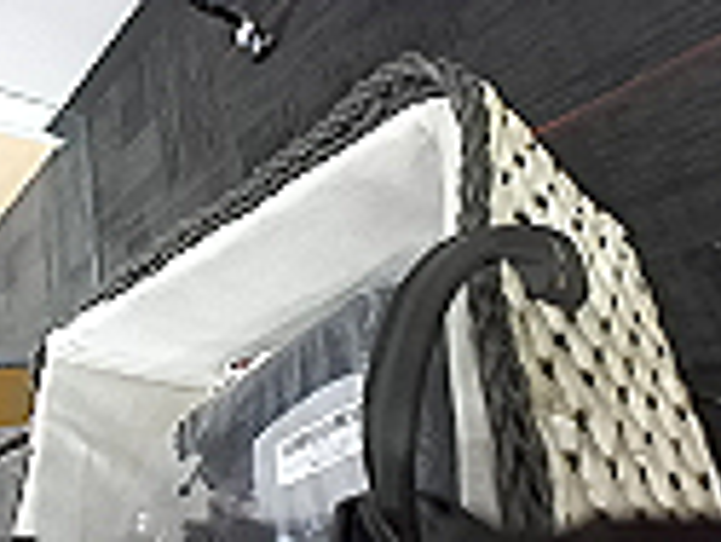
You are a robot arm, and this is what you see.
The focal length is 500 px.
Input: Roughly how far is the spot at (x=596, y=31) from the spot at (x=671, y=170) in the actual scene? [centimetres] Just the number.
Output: 22.5
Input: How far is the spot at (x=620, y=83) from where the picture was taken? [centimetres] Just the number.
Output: 70.9
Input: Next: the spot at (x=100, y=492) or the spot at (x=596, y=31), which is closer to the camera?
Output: spot at (x=100, y=492)
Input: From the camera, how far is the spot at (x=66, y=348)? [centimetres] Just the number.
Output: 35.8
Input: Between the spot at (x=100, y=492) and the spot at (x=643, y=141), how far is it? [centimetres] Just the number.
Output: 72.2
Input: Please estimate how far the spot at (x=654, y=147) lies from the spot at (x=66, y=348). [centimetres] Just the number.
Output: 70.5
